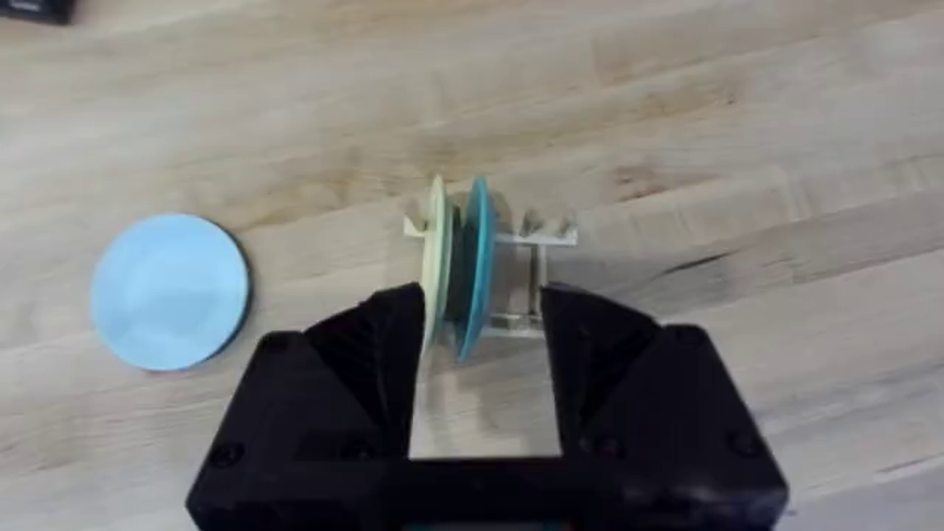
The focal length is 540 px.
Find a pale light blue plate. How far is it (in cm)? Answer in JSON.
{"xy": [170, 289], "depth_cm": 39.8}
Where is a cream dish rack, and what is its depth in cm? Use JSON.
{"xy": [539, 238], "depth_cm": 39.8}
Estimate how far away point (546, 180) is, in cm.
41.0
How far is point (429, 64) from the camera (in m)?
0.42
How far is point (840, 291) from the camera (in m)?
0.40
